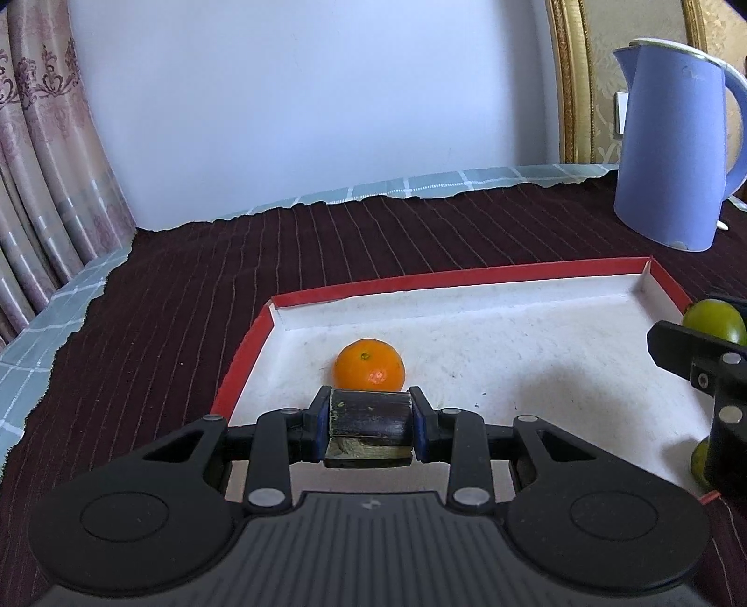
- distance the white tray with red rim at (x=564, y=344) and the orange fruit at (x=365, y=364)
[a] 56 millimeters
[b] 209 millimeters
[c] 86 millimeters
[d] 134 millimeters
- [d] 134 millimeters
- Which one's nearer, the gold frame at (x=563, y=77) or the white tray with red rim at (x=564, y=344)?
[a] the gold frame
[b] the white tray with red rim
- [b] the white tray with red rim
